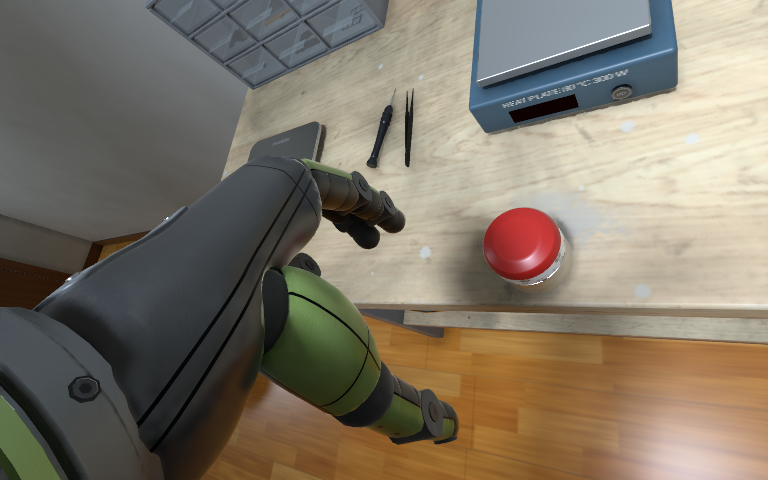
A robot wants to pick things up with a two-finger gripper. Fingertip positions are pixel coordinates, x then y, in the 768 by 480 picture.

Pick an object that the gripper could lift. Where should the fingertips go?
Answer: [[490, 284], [569, 219]]

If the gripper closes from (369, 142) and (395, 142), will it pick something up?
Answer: Yes

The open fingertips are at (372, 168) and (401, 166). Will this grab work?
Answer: No

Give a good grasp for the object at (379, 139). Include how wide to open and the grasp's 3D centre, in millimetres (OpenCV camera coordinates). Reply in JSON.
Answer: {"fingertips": [[371, 137], [395, 139]], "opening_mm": 43, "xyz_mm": [-1, -136, 530]}

